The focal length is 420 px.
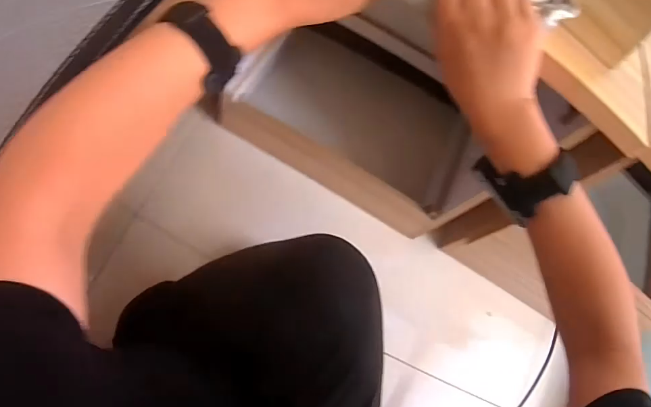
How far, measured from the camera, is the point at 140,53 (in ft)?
0.705

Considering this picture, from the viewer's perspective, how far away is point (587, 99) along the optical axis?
0.277 m

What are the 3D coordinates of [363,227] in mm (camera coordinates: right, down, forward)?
(66, 41, 719)

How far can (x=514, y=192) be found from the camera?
0.293 m

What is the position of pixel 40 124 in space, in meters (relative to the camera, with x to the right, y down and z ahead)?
(-0.153, -0.044, 0.185)

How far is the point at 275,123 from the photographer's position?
0.656 meters

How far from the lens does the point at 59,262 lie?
170 millimetres

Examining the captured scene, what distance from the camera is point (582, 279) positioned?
25.4 cm

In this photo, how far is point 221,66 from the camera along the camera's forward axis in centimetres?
24.2

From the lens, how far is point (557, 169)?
26.1cm

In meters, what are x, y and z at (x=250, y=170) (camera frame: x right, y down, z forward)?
(-0.122, -0.055, 0.671)

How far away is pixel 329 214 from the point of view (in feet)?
2.284
